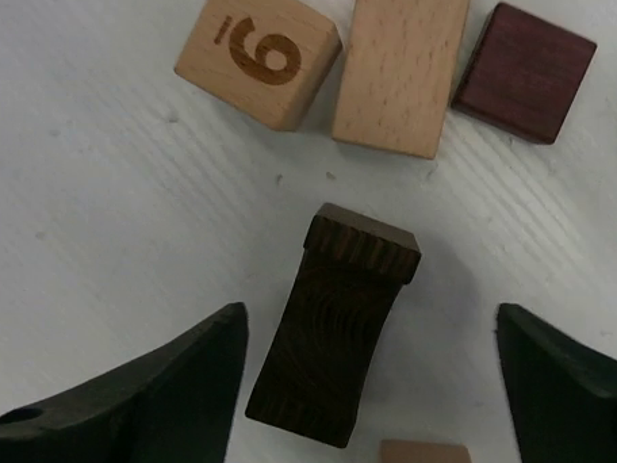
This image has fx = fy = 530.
hmm, the dark brown block at [527, 68]... left of my hand or right?
Right
Robot, how far forward along the tool axis is the light tan block at [259, 49] from your fingertips?
Approximately 33 mm
Sideways distance, fingertips to the light tan block at [259, 49]?
Left: 27 mm
